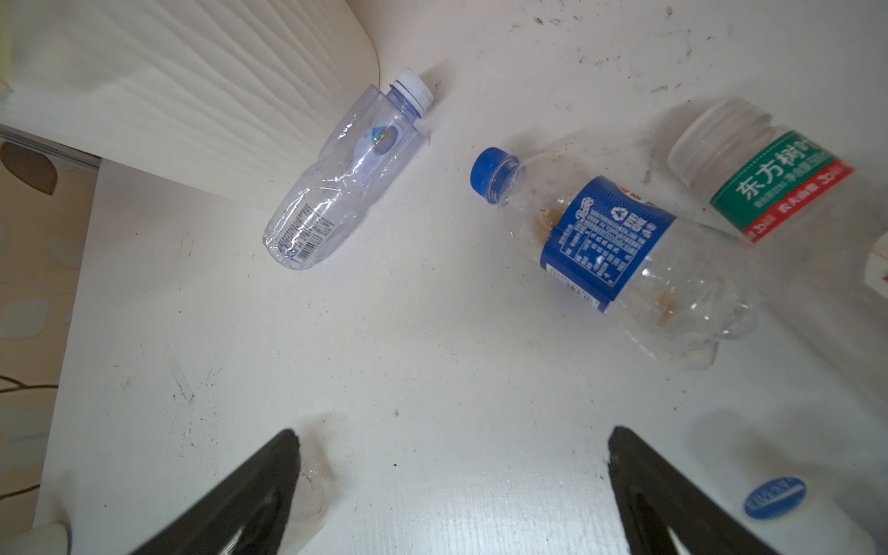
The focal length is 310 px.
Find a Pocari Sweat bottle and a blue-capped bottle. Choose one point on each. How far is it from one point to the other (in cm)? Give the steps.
Pocari Sweat bottle: at (374, 141), depth ~ 24.3 cm
Blue-capped bottle: at (658, 268), depth ~ 13.7 cm
Offset in the image plane ~ 17.8 cm
Depth offset = 24.3 - 13.7 = 10.6 cm
Total distance = sqrt(offset in the image plane**2 + depth offset**2) = sqrt(17.8**2 + 10.6**2) = 20.7 cm
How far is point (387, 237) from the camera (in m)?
0.276
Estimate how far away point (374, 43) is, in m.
0.332
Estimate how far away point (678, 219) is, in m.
0.144
